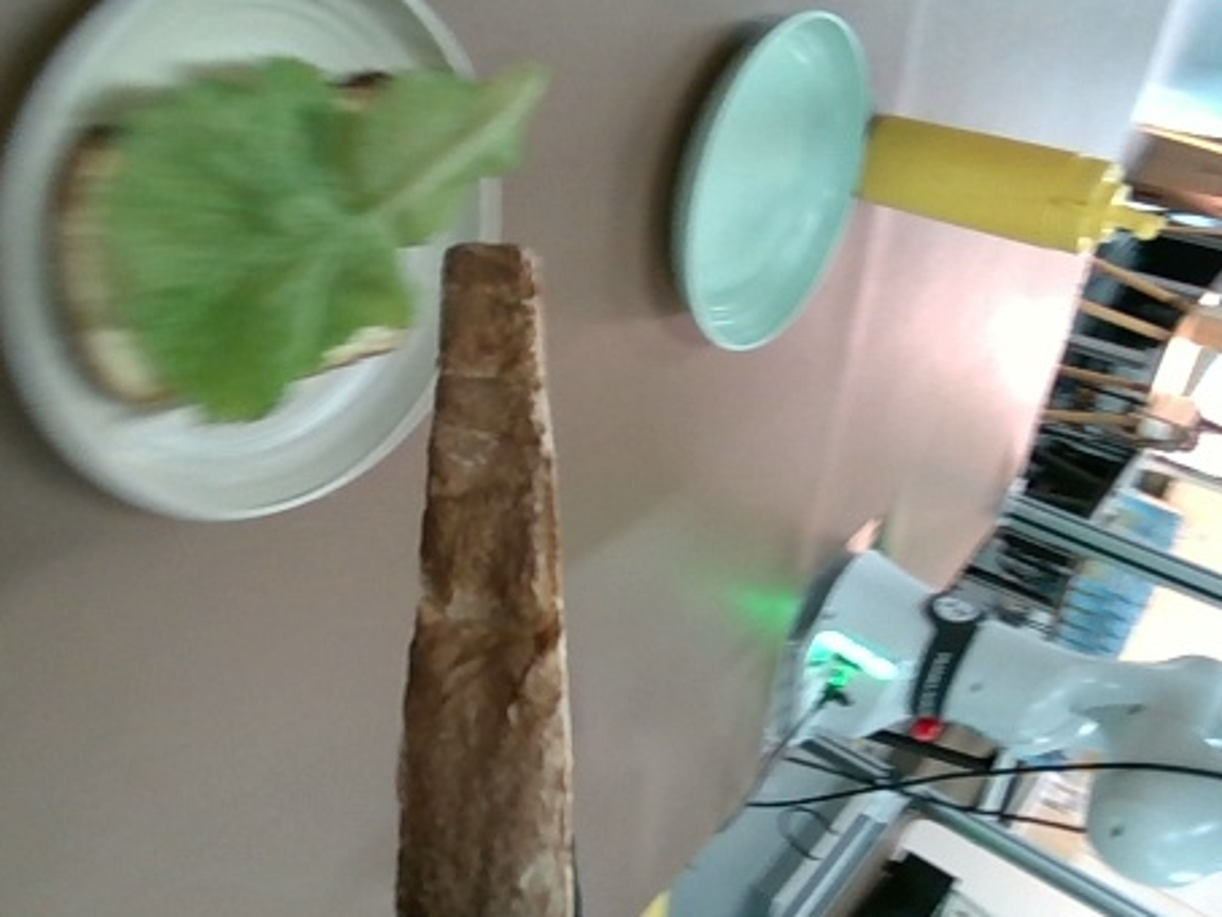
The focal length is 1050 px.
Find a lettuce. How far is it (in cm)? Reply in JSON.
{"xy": [268, 198], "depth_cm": 34.6}
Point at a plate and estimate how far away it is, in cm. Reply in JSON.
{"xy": [770, 171], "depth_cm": 64.7}
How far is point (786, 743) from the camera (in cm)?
112.6
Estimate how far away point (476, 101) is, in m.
0.391
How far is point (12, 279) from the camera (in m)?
0.301
